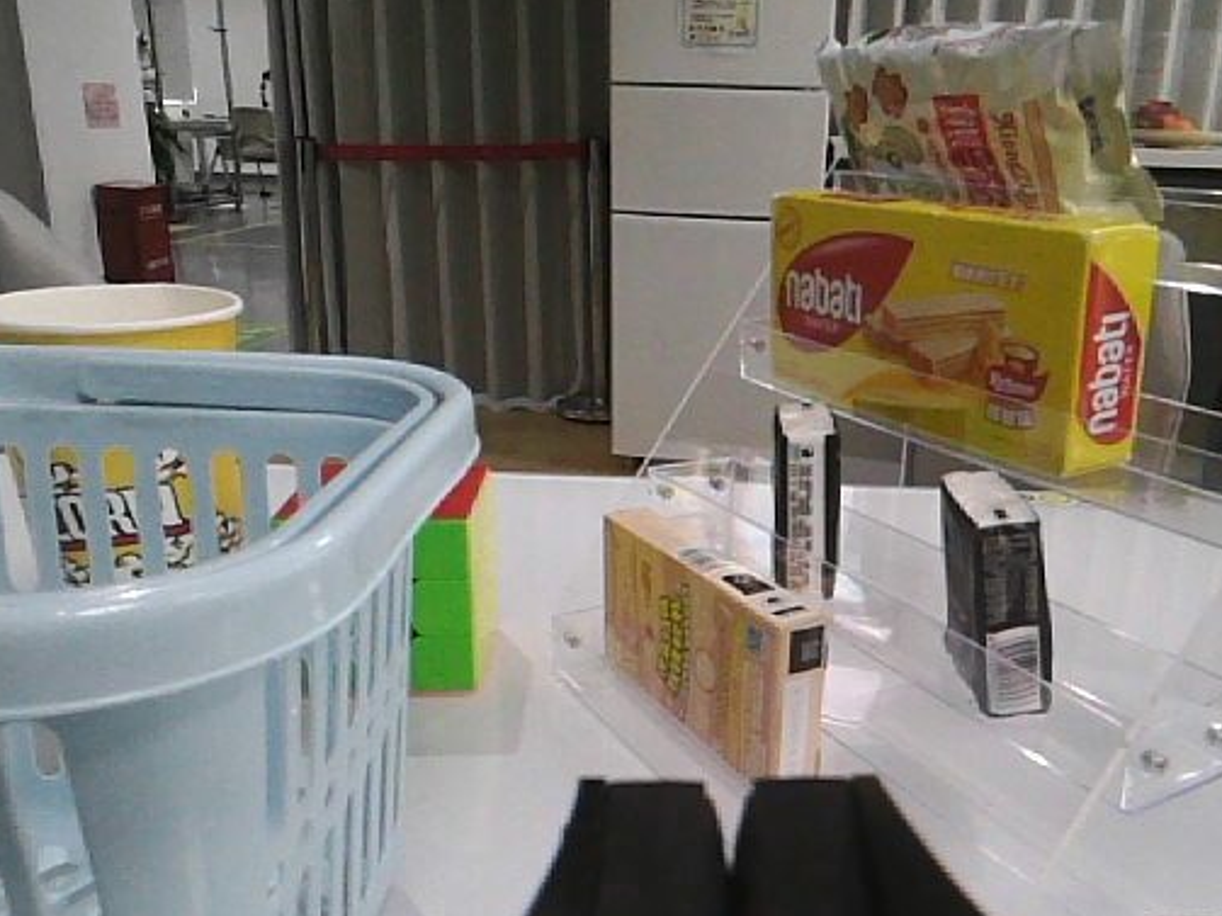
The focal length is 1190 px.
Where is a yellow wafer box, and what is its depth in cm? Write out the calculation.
Position in the image: (977, 329)
Endpoints: (947, 441), (967, 208)
Size in pixels = sqrt((967 - 947)**2 + (441 - 208)**2) = 234 px
Actual size ~ 9.2 cm
Depth = focal length * actual size / size in pixels = 1190 * 9.2 / 234 = 46.8 cm
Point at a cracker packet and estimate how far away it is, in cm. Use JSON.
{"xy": [994, 112], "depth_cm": 47.9}
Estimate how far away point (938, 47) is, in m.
0.487
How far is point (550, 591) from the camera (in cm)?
69.9
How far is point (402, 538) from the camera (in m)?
0.299
